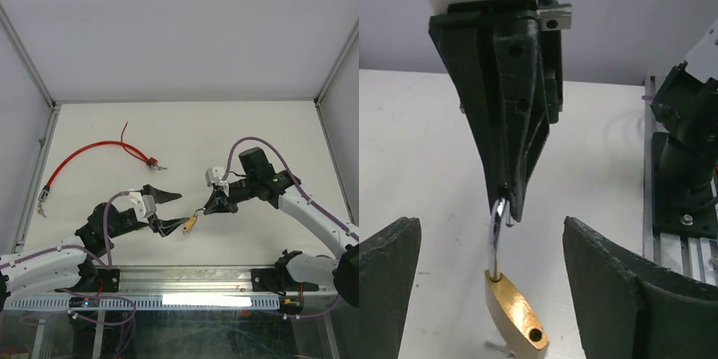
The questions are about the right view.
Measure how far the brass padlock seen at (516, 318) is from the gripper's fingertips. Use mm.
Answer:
97
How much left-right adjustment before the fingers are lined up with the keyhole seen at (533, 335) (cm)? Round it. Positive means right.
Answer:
3
